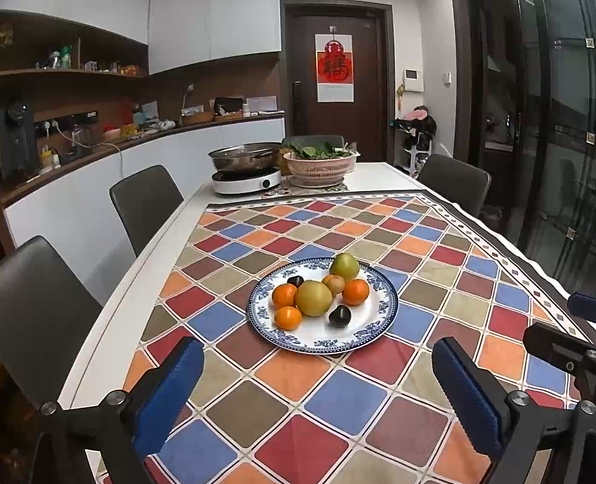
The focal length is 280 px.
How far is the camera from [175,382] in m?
0.086

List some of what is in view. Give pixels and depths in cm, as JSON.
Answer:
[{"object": "blue-rimmed plate", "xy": [378, 329], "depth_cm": 33.9}, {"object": "counter", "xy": [106, 342], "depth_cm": 35.0}, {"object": "big yellow-green fruit", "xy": [314, 298], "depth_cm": 36.8}]

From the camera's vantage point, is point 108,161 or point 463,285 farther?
point 108,161

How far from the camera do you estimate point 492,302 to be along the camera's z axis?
371 millimetres

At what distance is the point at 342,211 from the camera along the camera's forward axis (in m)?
0.750

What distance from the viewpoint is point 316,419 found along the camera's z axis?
245 millimetres

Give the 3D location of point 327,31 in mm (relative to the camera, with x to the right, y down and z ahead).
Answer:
(223, -1907, 2006)

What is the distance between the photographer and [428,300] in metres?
0.396

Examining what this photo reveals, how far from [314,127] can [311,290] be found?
2317 mm

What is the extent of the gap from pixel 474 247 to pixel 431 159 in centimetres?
60.0

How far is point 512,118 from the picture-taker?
1958 mm

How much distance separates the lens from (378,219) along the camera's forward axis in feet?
2.248

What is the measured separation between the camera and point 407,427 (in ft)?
0.726

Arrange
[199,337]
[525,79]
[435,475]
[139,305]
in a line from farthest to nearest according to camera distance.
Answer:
[525,79] → [139,305] → [199,337] → [435,475]

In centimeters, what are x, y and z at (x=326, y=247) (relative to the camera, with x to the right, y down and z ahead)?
(5.8, 1.1, 57.2)

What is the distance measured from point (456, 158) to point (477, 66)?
774 mm

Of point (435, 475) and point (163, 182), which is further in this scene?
point (163, 182)

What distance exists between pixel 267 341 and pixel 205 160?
193.6 cm
